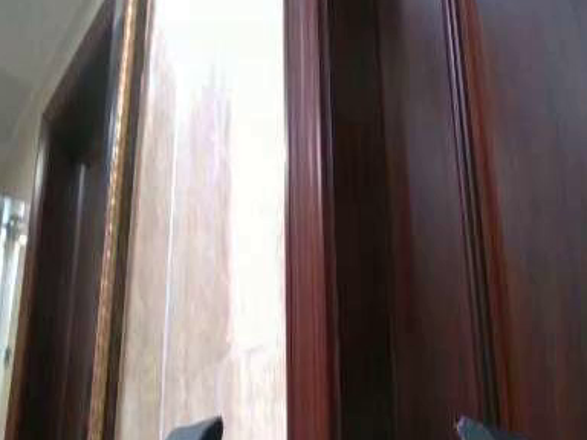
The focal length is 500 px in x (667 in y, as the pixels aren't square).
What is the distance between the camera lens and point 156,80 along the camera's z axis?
107.4cm

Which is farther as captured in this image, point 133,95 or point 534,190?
point 133,95

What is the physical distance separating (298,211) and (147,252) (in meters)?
0.431

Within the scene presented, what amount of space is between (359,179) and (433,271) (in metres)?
0.138

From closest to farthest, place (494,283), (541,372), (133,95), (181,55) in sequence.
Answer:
(541,372) → (494,283) → (133,95) → (181,55)

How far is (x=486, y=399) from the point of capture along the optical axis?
52.3cm

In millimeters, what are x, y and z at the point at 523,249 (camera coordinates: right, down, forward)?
(250, 24, 526)

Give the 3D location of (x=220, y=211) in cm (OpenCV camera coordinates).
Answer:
(-12.4, -1.0, 86.9)

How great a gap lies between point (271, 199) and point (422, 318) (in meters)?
0.267

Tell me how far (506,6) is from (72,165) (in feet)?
5.615

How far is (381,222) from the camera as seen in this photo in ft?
2.229

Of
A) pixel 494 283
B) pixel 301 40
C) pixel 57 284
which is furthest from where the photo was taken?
pixel 57 284

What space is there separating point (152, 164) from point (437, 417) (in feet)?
2.259

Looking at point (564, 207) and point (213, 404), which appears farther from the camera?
point (213, 404)

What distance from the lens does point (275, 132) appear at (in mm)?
781

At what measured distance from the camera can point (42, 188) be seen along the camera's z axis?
1.865 metres

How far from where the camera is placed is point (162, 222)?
1.017 m

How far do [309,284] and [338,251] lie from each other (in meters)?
0.049

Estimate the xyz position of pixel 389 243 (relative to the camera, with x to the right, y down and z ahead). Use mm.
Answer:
(132, 24, 677)

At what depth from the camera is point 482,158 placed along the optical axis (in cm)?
59.1

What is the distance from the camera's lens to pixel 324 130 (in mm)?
665

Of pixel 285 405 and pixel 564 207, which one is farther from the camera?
pixel 285 405

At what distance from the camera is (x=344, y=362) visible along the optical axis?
585mm
